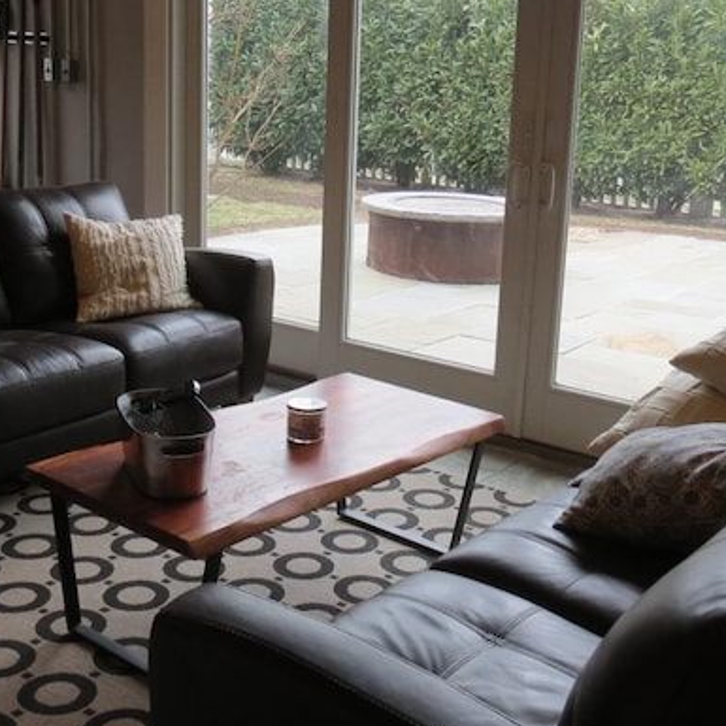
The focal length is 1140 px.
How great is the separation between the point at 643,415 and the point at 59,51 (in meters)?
3.54

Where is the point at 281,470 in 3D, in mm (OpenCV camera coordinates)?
(-182, 241, 2572)

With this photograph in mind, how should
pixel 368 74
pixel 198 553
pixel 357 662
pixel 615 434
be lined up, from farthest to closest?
1. pixel 368 74
2. pixel 615 434
3. pixel 198 553
4. pixel 357 662

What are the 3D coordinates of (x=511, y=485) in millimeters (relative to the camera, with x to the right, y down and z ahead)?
(473, 388, 3658)

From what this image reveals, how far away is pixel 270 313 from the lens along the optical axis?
4.08 m

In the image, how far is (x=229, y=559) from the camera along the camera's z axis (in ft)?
10.1

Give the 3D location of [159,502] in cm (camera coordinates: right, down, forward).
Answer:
(-42, 29, 235)

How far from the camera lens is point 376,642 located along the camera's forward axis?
5.93 feet

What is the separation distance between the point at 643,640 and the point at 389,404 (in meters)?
1.95

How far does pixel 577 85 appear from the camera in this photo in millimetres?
3687

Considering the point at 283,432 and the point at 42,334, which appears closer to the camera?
the point at 283,432

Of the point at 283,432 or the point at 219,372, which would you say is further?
the point at 219,372

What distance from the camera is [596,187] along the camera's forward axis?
12.3 ft

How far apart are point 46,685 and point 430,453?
3.28 ft

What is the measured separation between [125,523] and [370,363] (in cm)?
218

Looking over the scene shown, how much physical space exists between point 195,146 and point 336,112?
0.81 m

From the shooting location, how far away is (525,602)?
78.9 inches

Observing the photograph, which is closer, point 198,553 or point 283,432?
point 198,553

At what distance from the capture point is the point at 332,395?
3.13 meters

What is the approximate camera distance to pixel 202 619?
60.6 inches

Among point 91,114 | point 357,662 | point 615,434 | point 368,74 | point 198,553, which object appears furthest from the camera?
point 91,114

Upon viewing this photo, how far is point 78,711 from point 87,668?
0.16m

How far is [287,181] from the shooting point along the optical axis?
14.9 feet
